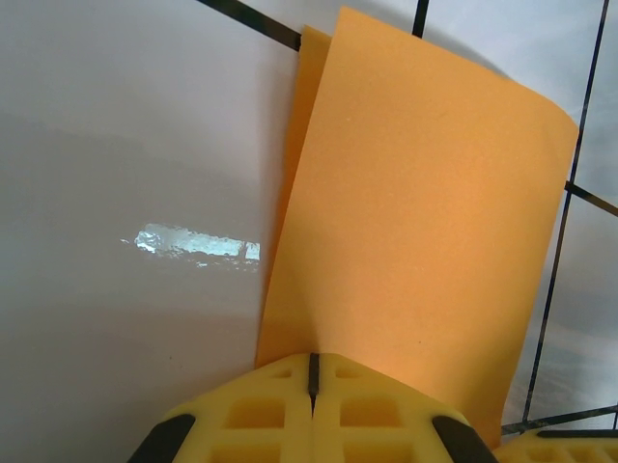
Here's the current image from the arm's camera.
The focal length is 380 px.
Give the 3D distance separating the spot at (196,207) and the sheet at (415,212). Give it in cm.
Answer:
6.1cm
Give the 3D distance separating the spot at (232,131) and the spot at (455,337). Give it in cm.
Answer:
9.1cm
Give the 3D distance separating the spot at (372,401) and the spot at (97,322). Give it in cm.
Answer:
5.3cm
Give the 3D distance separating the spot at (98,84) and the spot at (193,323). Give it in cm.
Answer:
4.8cm
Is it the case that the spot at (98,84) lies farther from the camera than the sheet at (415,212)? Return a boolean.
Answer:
false
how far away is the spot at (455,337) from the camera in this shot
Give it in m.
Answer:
0.119m
